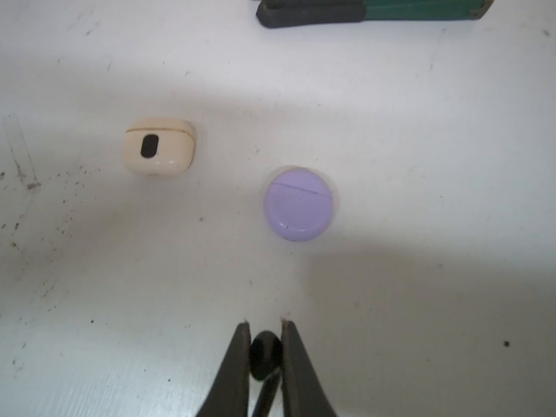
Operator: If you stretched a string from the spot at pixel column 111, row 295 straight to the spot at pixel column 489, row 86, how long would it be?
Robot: 35.3 centimeters.
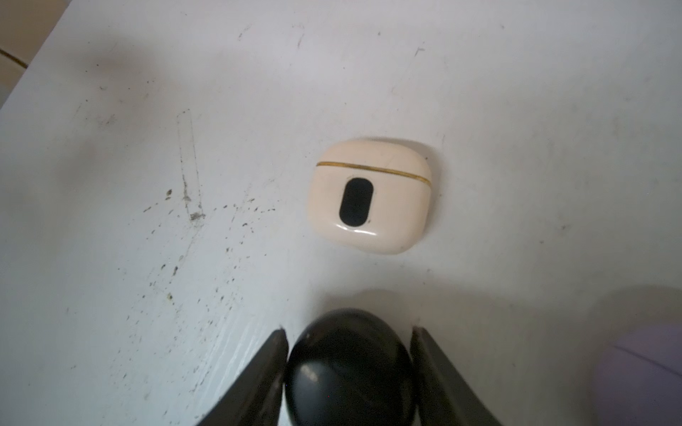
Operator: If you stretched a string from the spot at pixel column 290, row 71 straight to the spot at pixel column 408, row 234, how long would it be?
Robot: 12.6 centimeters.
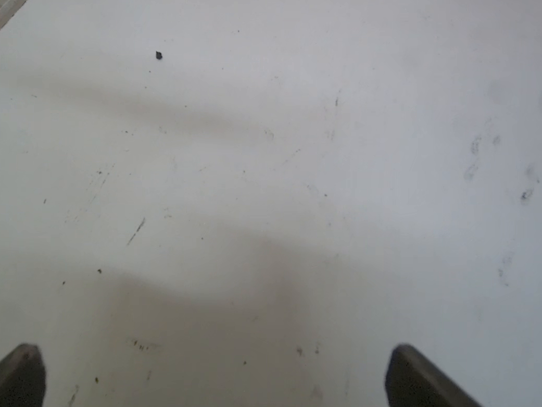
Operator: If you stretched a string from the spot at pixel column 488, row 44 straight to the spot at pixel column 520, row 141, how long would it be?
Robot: 7.2 centimeters.
